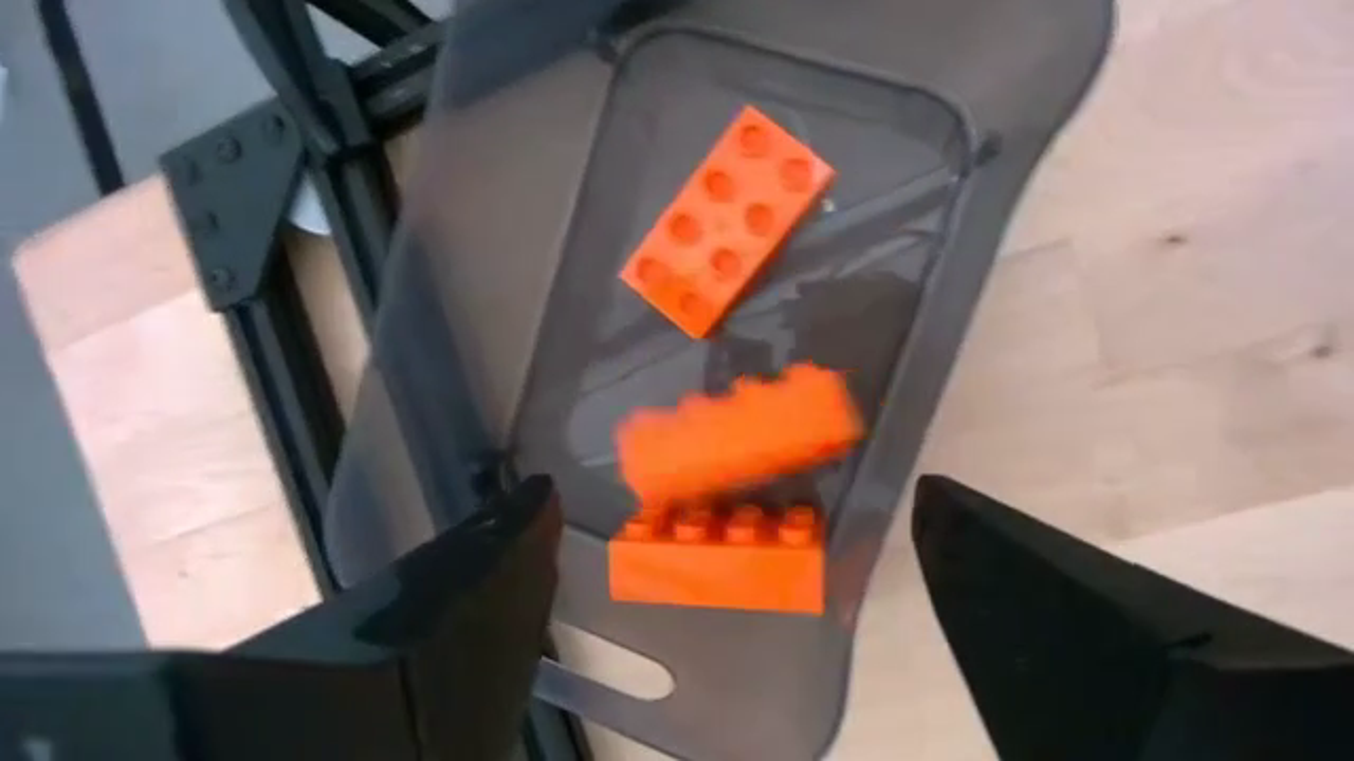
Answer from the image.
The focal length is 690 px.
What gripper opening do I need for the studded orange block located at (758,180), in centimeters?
3 centimetres wide.
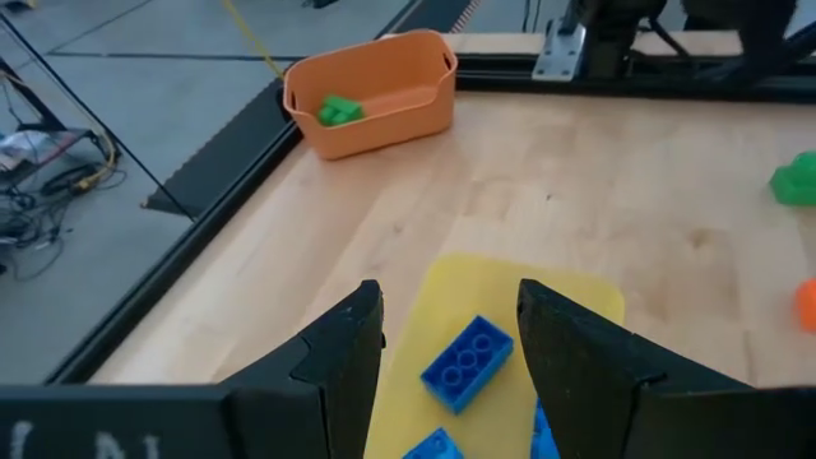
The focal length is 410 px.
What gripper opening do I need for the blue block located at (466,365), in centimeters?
4 centimetres wide.
